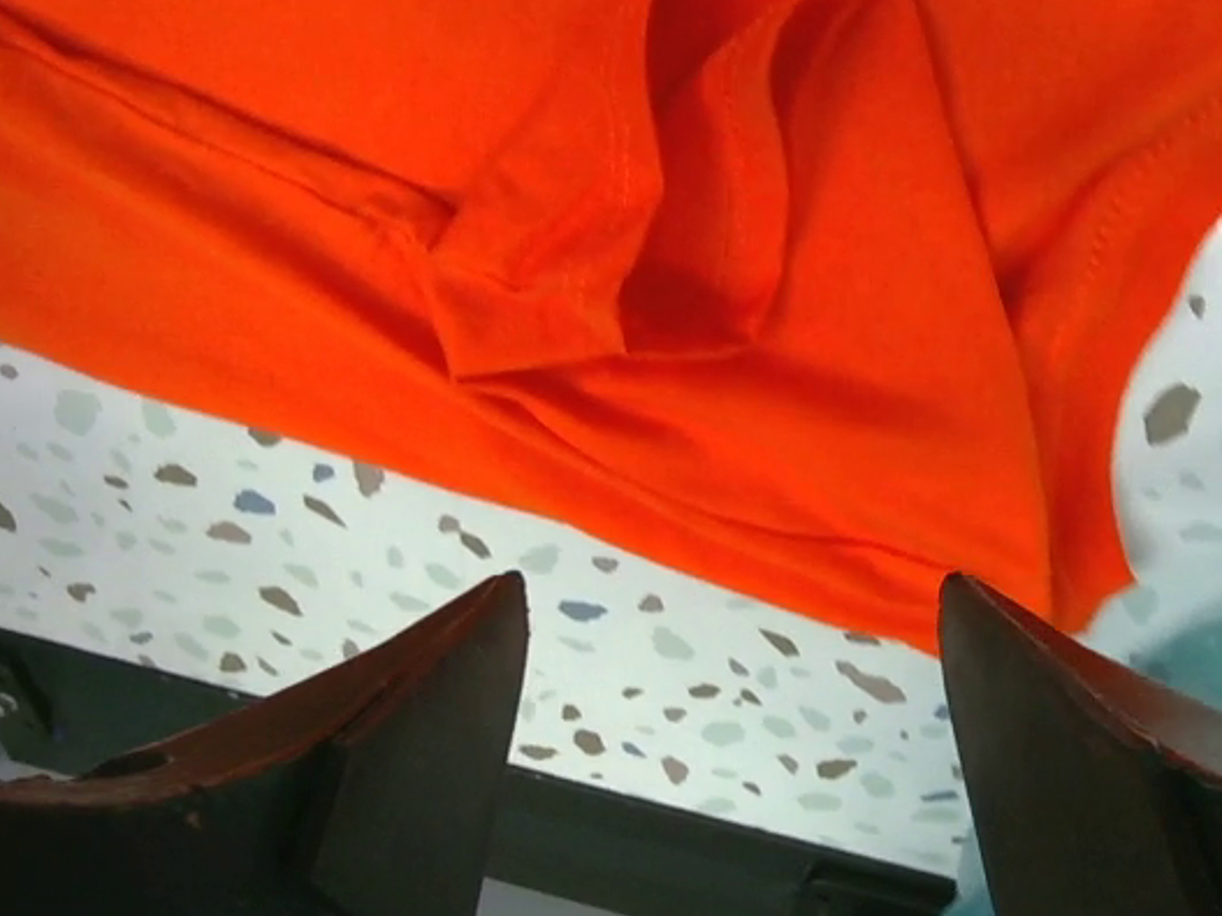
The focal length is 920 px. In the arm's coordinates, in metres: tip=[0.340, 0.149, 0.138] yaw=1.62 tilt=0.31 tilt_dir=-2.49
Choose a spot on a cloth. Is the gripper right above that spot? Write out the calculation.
Cloth: at (738, 242)
Going straight down, the gripper lands at: (812, 295)
Offset right in the image ~ -0.019 m
Offset up in the image ~ 0.013 m
Image right, in the arm's axes = (cos(yaw), sin(yaw)) = (cos(1.62), sin(1.62)) = (-0.049, 0.999)
Image up, in the arm's axes = (-sin(yaw), cos(yaw)) = (-0.999, -0.049)
Move = offset right * image right + offset up * image up = -0.019 * (-0.049, 0.999) + 0.013 * (-0.999, -0.049) = (-0.012, -0.020) m
New position = tip + move = (0.340, 0.149) + (-0.012, -0.020) = (0.328, 0.129) m
Length of the move = sqrt((-0.012)**2 + (-0.020)**2) = 0.023 m
Lined up (within 0.02 m)? 0.023 >= 0.02, so no
